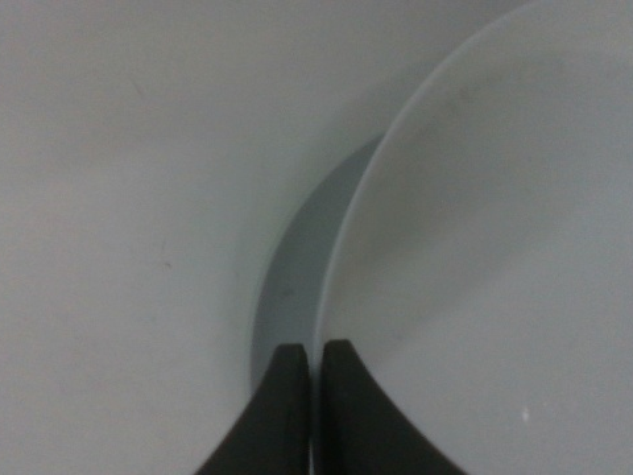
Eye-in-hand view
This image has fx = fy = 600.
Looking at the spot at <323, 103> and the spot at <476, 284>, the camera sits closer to the spot at <476, 284>.
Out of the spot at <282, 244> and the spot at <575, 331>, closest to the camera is the spot at <575, 331>.
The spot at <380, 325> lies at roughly six inches from the camera.
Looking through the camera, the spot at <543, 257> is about six inches away.
